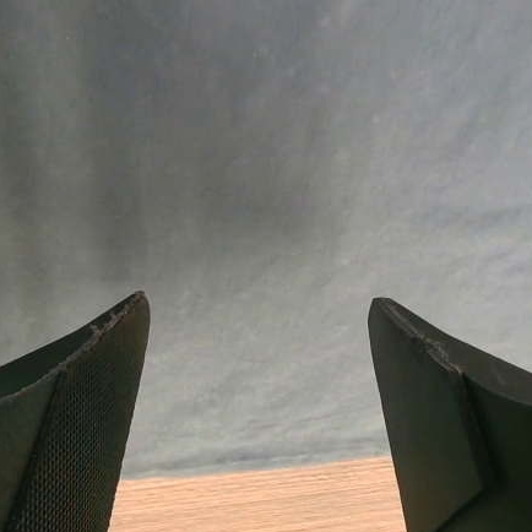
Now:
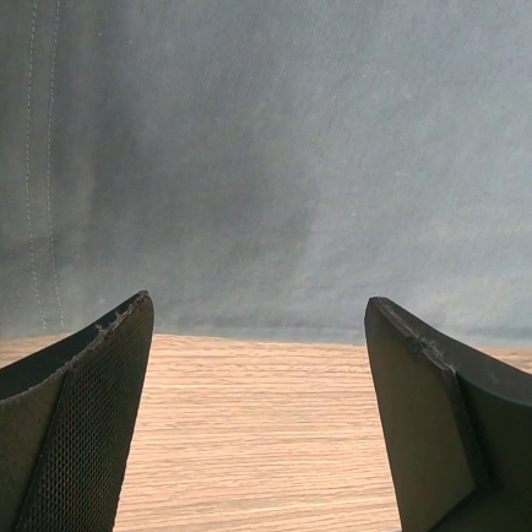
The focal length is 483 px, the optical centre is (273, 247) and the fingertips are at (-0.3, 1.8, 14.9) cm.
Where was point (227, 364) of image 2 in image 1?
[179, 490]
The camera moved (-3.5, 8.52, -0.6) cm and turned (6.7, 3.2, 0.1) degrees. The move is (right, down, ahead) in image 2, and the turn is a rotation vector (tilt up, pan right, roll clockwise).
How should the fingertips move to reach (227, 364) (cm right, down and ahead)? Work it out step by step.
In image 1: (179, 490)
Lens distortion: small
Corrected for the turn = (179, 490) rotated by (-6.7, -3.2, -0.1) degrees = (143, 570)
Disparity in y = 570 - 364 = 206 px
Pixels from centre = 570 - 247 = 323 px
Depth = (focal length × move down - pixels from centre × move ahead) / disparity = (483 × 8.52 - 323 × (-0.6)) / 206 = (4115.16 - (-193.8)) / 206 = 4308.96 / 206 = 20.9 cm
Right of the camera = (x - centre x) × depth / focal length = (227 - 273) × 20.9 / 483 = -2.0 cm
Down from the camera = (y - centre y) × depth / focal length = (364 - 247) × 20.9 / 483 = 5.1 cm
Offset = (right, down, depth) - fingertips = (-2.0, 5.1, 20.9) - (-0.3, 1.8, 14.9) = (-1.7, 3.3, 6.0) cm
Between the fingers? no
